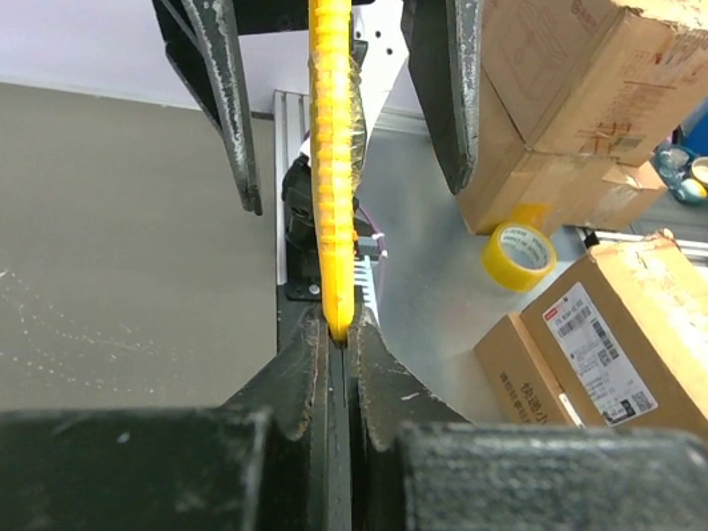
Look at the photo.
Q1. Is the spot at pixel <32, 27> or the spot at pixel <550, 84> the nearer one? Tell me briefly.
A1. Looks like the spot at pixel <550, 84>.

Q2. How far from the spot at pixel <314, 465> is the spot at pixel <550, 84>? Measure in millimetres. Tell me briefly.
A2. 642 mm

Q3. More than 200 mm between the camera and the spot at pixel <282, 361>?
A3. No

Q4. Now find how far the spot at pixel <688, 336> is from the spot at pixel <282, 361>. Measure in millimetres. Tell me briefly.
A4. Around 477 mm, point to point.

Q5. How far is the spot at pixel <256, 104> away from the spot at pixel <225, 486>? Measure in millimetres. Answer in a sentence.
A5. My estimate is 917 mm.

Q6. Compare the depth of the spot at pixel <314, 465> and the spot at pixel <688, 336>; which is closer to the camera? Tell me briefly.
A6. The spot at pixel <314, 465>, I think.

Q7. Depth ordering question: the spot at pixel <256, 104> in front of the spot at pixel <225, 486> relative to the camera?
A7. No

